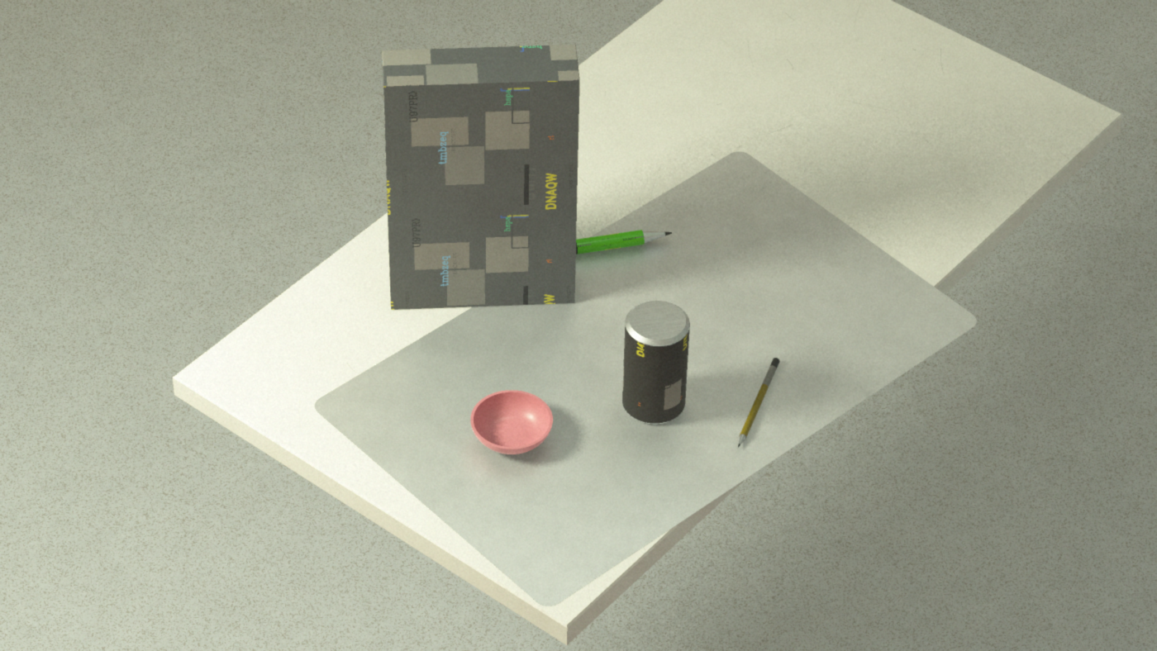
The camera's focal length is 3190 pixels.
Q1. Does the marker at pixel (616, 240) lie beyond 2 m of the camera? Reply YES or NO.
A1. YES

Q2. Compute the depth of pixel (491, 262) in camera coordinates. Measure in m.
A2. 3.38 m

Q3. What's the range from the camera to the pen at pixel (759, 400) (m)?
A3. 3.32 m

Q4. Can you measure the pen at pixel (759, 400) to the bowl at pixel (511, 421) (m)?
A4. 0.26 m

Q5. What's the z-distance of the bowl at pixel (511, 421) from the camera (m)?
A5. 3.30 m

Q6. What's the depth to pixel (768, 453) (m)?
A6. 3.28 m

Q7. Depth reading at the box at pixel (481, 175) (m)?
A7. 3.29 m

